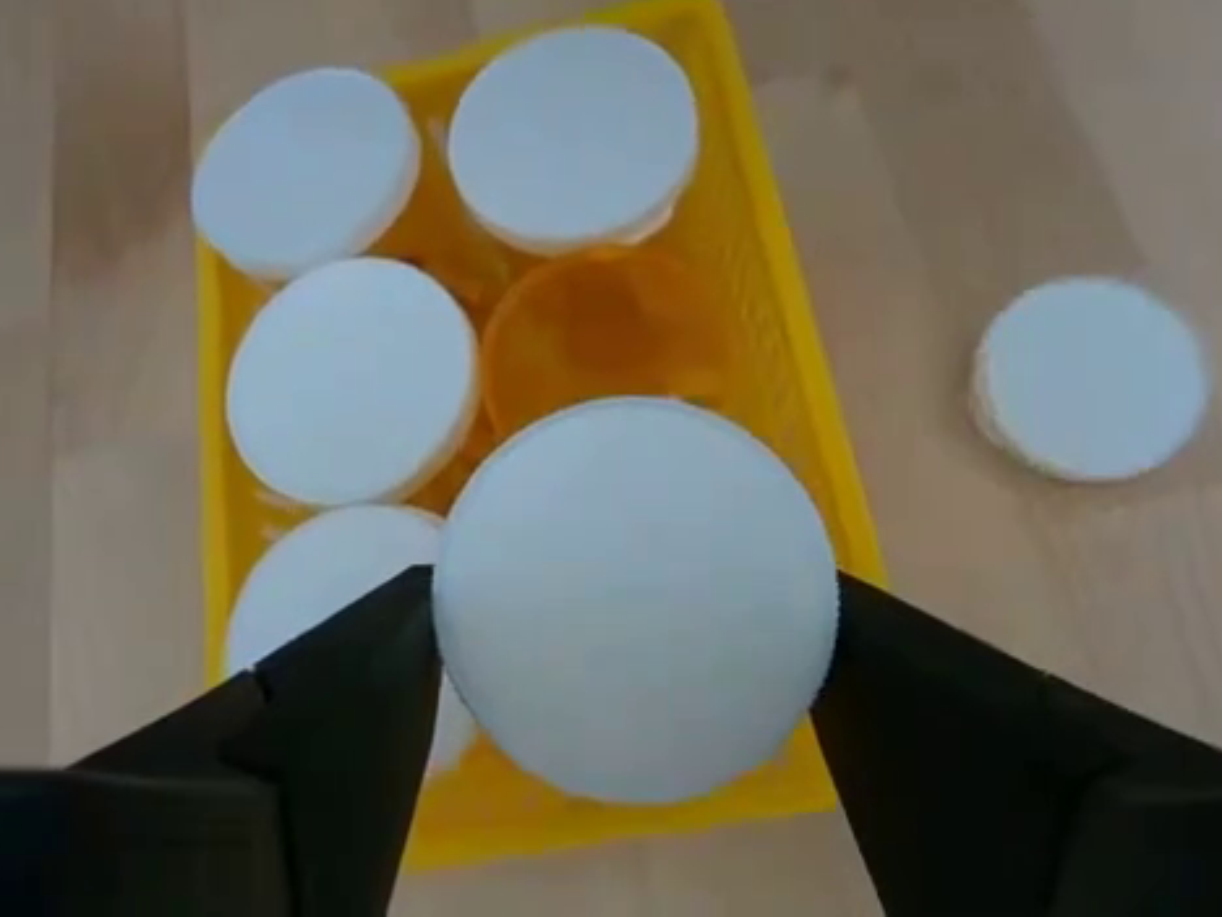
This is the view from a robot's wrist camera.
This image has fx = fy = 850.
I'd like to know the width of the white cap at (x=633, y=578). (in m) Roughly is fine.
About 0.04 metres
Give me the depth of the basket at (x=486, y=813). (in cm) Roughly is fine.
About 13 centimetres
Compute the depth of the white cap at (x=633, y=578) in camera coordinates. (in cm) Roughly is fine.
About 9 centimetres
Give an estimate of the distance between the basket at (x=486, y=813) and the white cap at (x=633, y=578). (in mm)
About 61 millimetres
